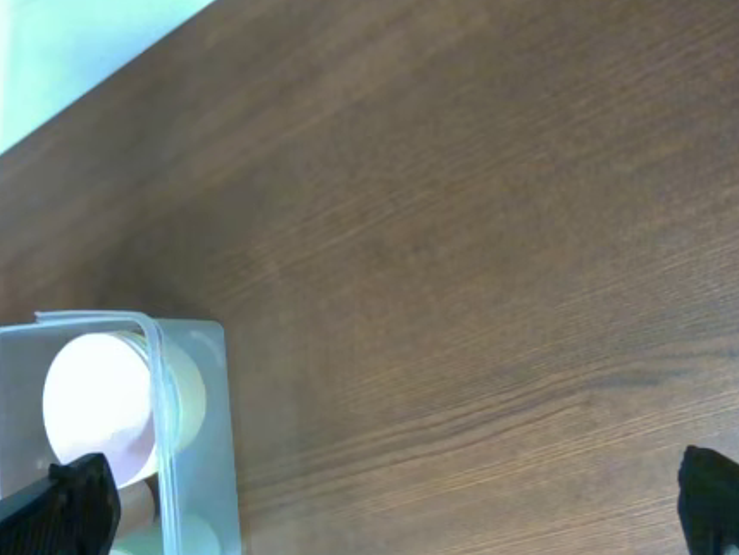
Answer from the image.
Report the point-to-point distance between point (577, 292) and point (102, 123). [centimeters]

roughly 45.1 centimeters

If you measured straight from point (173, 230) to point (236, 492) with a ruler, what would you get, in centimeters?

roughly 23.1 centimeters

Please estimate how far point (69, 14) lies from point (74, 93). [centimeters]

roughly 10.5 centimeters

Which is closest to the camera between point (74, 93) and point (236, 492)?

point (236, 492)

What's the depth of point (577, 292) in this frame, in centimeters?

roughly 37.4 centimeters

What is the distance between the camera and point (173, 230), in centimeters?

roughly 49.8 centimeters

Point (102, 123) is further than point (69, 14) by how much, in centimeters?

roughly 8.5 centimeters

In this picture, how far from the camera is point (219, 100), in centimeters?

roughly 48.4 centimeters

